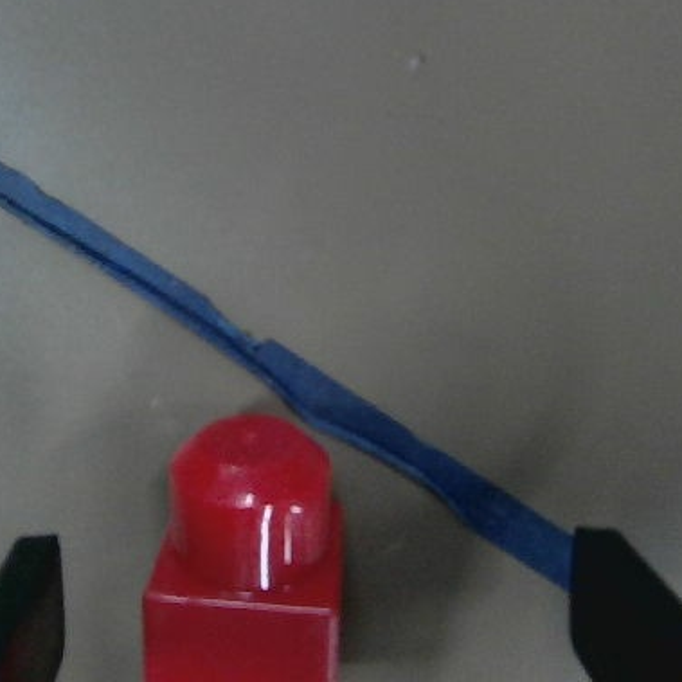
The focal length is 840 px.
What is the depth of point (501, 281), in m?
0.143
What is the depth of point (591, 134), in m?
0.135
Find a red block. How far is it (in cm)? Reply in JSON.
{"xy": [243, 591], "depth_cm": 13.2}
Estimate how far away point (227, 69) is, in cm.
14.0
